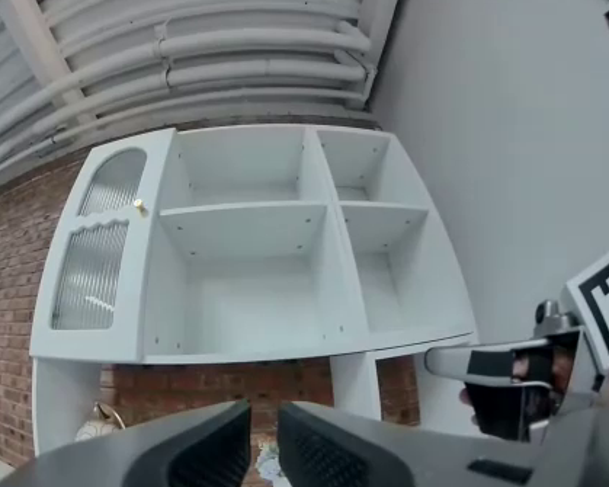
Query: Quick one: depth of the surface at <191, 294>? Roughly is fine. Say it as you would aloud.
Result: twenty-three inches
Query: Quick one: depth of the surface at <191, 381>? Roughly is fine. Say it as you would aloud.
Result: twenty inches
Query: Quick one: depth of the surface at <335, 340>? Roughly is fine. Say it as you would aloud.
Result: nineteen inches
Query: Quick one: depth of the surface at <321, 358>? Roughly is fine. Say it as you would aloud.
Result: twenty-four inches
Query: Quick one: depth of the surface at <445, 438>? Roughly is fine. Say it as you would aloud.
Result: two inches
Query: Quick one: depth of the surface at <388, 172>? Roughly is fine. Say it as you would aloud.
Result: thirty inches
